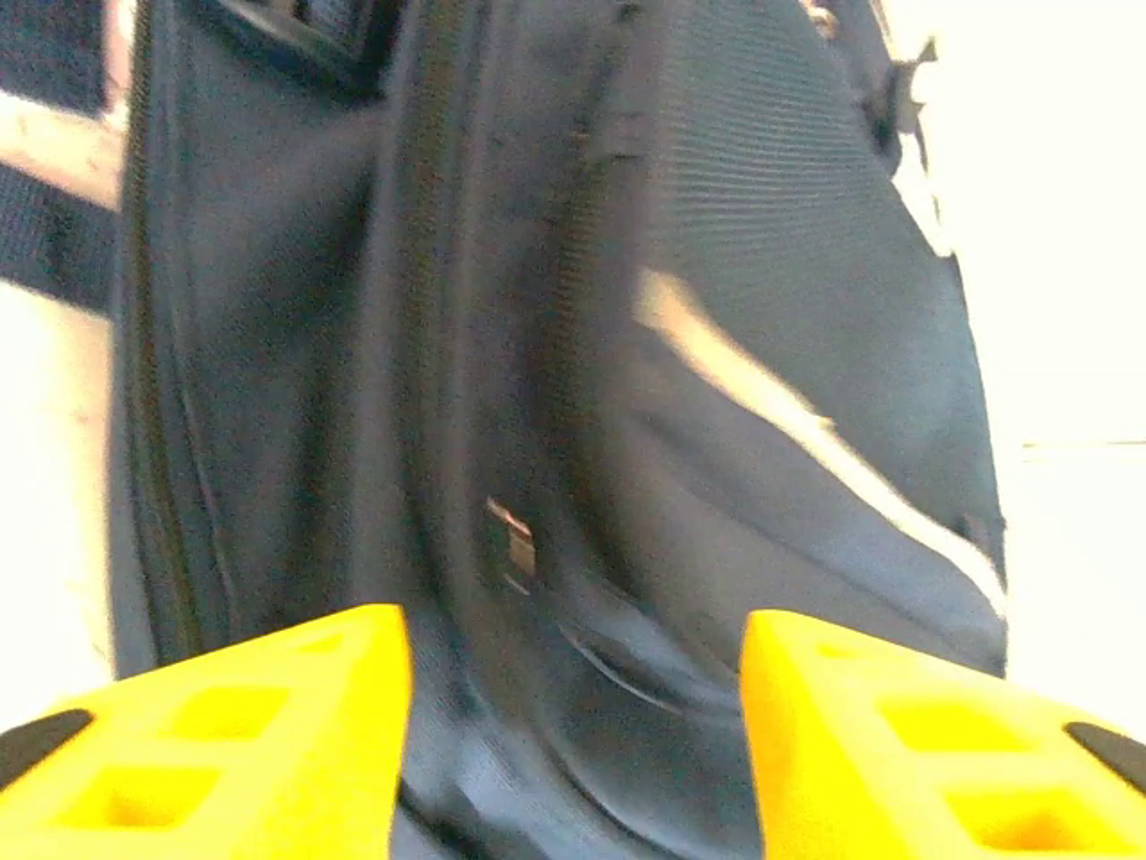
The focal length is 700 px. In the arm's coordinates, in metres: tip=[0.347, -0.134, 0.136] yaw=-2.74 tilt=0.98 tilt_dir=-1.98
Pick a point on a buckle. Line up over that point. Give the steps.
Buckle: pixel (324, 52)
Spot straight below the gripper: (415, 609)
Gap right in the image: about 0.006 m (measured in the arm's xy plane; from this camera angle, the point appears left of the landing spot)
Gap up in the image: about 0.131 m
Image right, in the arm's axes = (cos(yaw), sin(yaw)) = (cos(-2.74), sin(-2.74)) = (-0.920, -0.391)
Image up, in the arm's axes = (-sin(yaw), cos(yaw)) = (0.391, -0.920)
Move = gap right * image right + gap up * image up = 0.006 * (-0.920, -0.391) + 0.131 * (0.391, -0.920) = (0.046, -0.123) m
Target = tip + move = (0.347, -0.134) + (0.046, -0.123) = (0.393, -0.257) m
Distance to move = sqrt(0.046^2 + (-0.123)^2) = 0.131 m
Lined up already (within 0.02 m)? 0.131 >= 0.02, so no
